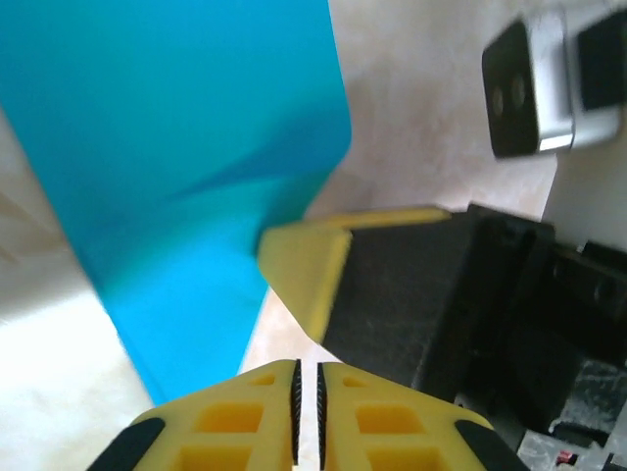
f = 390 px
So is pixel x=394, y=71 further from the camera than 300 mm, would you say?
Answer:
no
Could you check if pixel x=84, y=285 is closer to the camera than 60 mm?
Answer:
no
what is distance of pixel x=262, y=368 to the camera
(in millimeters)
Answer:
approx. 85 mm
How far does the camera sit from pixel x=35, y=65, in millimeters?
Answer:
approx. 86 mm
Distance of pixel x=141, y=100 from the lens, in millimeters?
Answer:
approx. 102 mm
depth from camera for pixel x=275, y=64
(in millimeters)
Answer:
approx. 124 mm
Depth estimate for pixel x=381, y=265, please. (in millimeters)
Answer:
approx. 109 mm
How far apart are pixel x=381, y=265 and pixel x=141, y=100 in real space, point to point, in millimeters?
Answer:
approx. 79 mm
